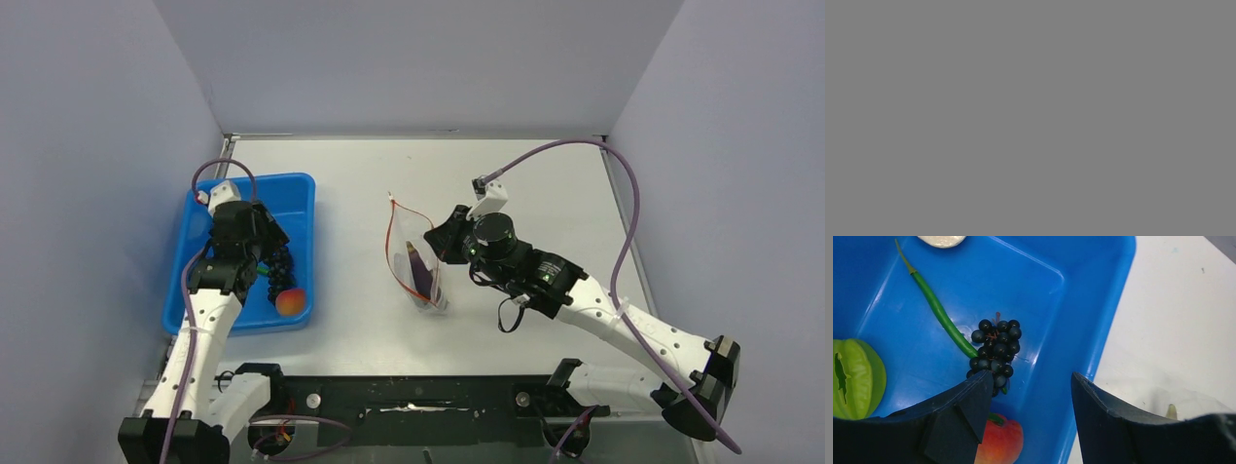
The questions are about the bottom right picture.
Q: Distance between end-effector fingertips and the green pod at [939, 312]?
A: ~0.198m
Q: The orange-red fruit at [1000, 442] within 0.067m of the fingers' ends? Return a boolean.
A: false
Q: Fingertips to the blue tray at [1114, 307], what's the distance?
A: ~0.139m
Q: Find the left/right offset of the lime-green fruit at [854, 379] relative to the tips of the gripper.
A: 0.200m to the left
